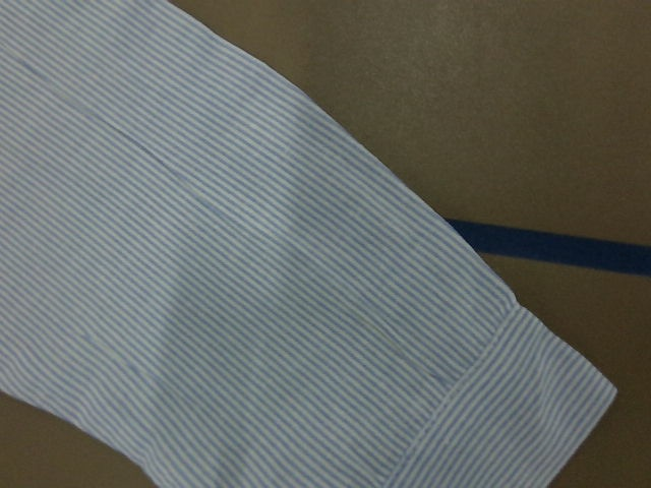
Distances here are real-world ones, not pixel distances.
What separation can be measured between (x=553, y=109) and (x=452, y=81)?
0.118 ft

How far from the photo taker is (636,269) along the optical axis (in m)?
0.16

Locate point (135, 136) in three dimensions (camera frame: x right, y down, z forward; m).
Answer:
(-0.071, -0.039, 0.175)

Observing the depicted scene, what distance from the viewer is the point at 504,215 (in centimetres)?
16.2

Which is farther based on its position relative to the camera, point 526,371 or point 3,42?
point 3,42

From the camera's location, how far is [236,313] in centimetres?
16.7

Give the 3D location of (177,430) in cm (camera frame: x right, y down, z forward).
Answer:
(-5.2, 6.6, 16.5)

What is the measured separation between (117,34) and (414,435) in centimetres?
18.2

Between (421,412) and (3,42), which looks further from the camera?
(3,42)

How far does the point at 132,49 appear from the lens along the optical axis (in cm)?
17.8

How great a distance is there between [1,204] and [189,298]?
0.08 metres

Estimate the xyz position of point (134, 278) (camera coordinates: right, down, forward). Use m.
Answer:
(-0.070, 0.013, 0.171)

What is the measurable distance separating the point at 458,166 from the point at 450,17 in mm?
54

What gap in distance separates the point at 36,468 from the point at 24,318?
0.181 feet

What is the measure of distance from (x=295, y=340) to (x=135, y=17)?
0.445 feet

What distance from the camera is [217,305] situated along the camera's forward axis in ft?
0.55

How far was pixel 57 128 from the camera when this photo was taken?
17.9cm

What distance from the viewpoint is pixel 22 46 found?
0.603 ft

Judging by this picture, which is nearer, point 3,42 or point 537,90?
point 537,90

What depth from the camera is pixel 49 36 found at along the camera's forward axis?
0.18 metres

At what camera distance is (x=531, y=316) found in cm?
15.7
